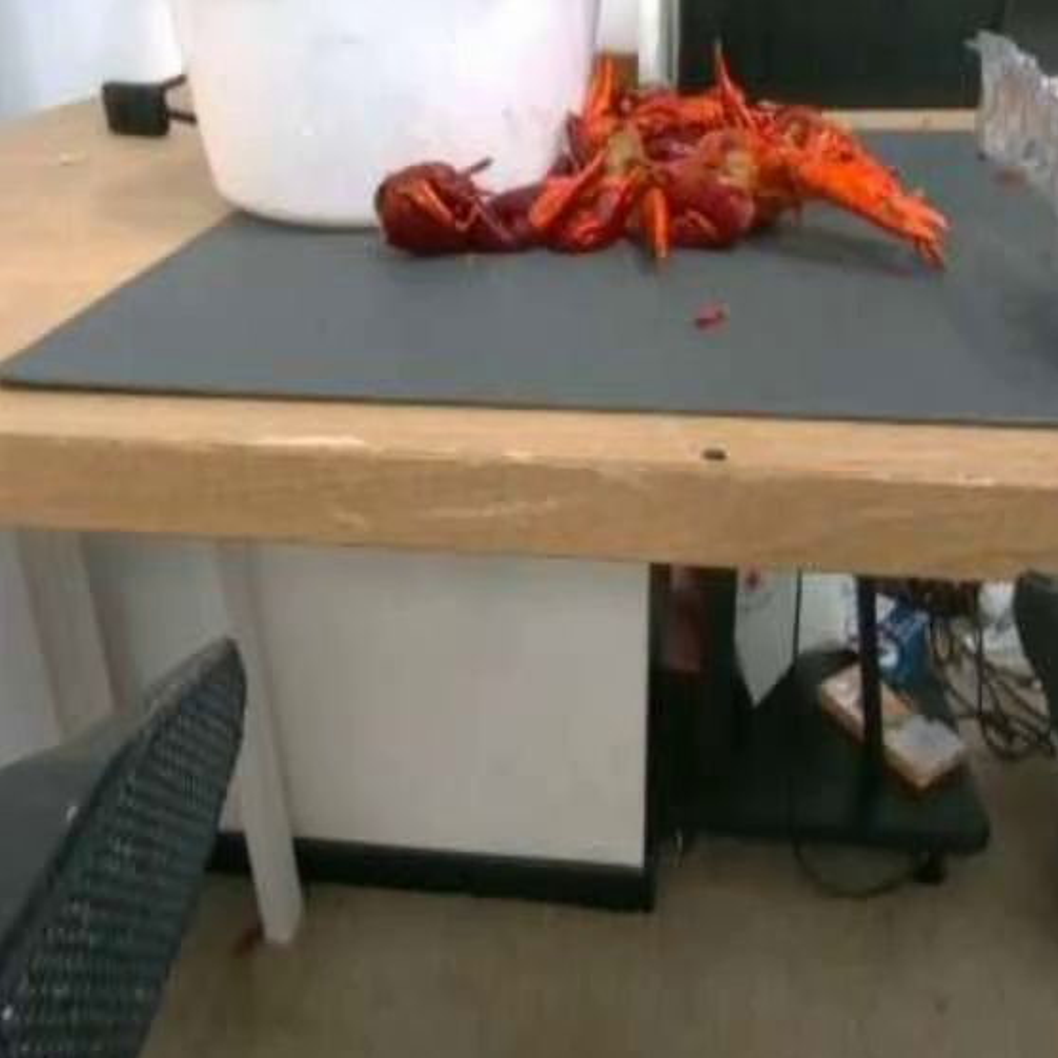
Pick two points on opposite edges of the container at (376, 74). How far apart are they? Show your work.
Physical span: about 18.3 cm
Edges: (187, 69), (586, 80)
Apparent span = sqrt((586 - 187)^2 + (80 - 69)^2) = 399 px
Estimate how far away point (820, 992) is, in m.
1.081
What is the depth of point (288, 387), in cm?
28.4
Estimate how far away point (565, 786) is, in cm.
113.6
